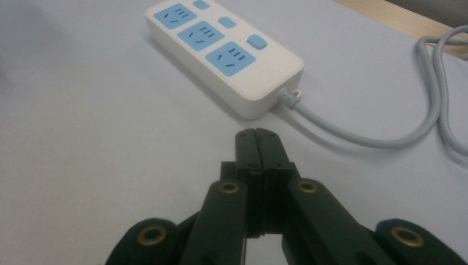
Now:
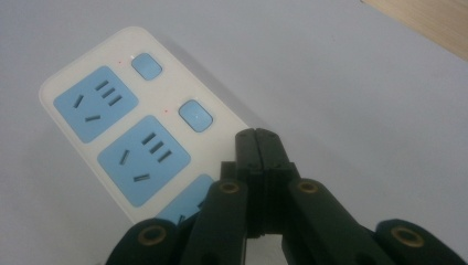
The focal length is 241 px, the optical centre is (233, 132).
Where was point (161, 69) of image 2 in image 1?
[209, 6]
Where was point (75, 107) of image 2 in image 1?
[164, 17]
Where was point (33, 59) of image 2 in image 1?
[130, 12]
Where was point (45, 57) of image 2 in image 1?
[137, 12]
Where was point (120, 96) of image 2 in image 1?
[187, 14]
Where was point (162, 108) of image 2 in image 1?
[209, 19]
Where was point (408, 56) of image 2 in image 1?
[346, 20]
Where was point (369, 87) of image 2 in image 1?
[323, 31]
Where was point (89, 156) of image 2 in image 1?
[172, 34]
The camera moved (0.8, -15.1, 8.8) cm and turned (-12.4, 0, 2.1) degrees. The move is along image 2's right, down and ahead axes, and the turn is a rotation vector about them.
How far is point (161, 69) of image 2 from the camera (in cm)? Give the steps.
Match in image 1: (209, 6)
Lens distortion: small
With the camera's turn undone = (209, 6) rotated by (12.4, 0, -2.1) degrees = (199, -69)
Shift in y = -69 - 69 = -138 px
Pixels from centre = -69 - 132 = -201 px
Depth = (focal length * move down - pixels from centre * move ahead) / shift = (241 * (-15.1) - (-201) * 8.8) / (-138) = (-3639.1 - (-1768.8)) / (-138) = -1870.3 / (-138) = 13.6 cm
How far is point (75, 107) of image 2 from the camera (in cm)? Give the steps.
Match in image 1: (164, 17)
Lens distortion: small
With the camera's turn undone = (164, 17) rotated by (12.4, 0, -2.1) degrees = (148, -52)
Shift in y = -52 - 107 = -159 px
Pixels from centre = -52 - 132 = -184 px
Depth = (focal length * move down - pixels from centre * move ahead) / shift = (241 * (-15.1) - (-184) * 8.8) / (-159) = (-3639.1 - (-1619.2)) / (-159) = -2019.9 / (-159) = 12.7 cm
